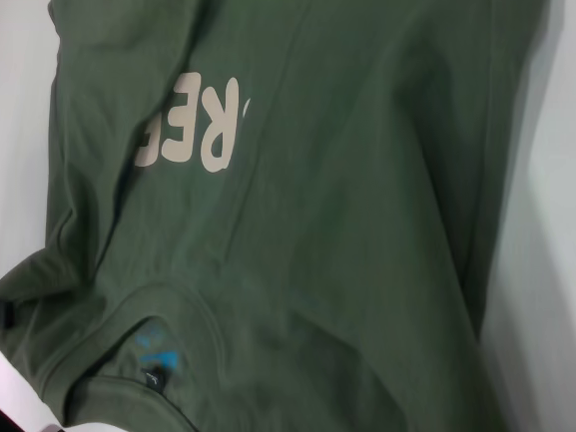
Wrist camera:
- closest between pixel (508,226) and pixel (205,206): pixel (508,226)
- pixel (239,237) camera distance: 30cm
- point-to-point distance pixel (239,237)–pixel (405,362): 12cm
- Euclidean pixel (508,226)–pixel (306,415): 11cm
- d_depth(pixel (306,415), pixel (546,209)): 6cm
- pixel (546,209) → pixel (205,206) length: 19cm
